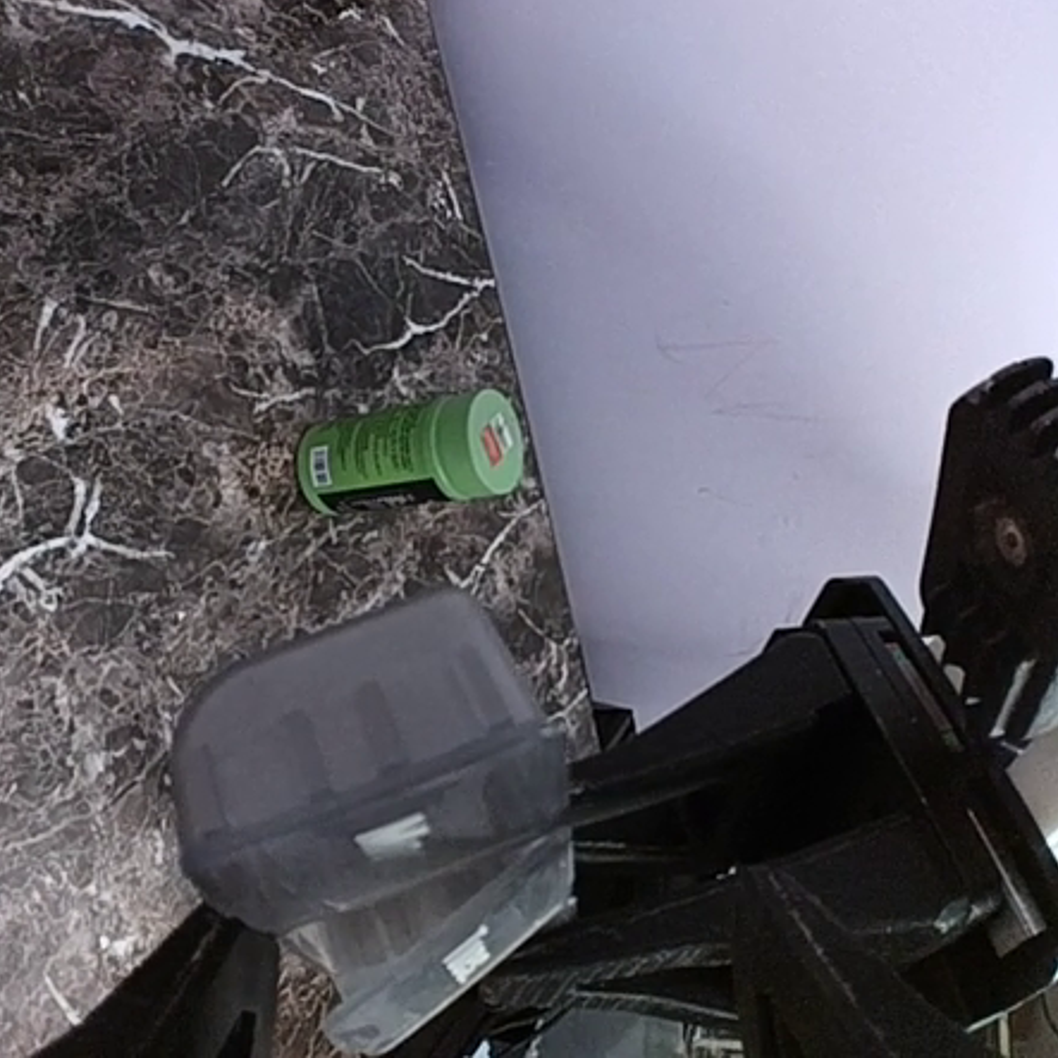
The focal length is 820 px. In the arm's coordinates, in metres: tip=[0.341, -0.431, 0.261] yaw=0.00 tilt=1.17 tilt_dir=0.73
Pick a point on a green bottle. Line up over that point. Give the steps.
Green bottle: at (452, 447)
Where the gripper would land: (461, 916)
Offset right in the image ≈ 0.202 m
Offset up in the image ≈ 0.137 m
Image right, in the arm's axes = (cos(yaw), sin(yaw)) = (cos(0.00), sin(0.00)) = (1.000, 0.000)
Image up, in the arm's axes = (-sin(yaw), cos(yaw)) = (0.000, 1.000)
Move = offset right * image right + offset up * image up = 0.202 * (1.000, 0.000) + 0.137 * (0.000, 1.000) = (0.202, 0.137) m
Target = tip + move = (0.341, -0.431) + (0.202, 0.137) = (0.543, -0.294) m
Distance to move = sqrt(0.202^2 + 0.137^2) = 0.244 m
Already lined up (within 0.02 m)? 0.244 >= 0.02, so no
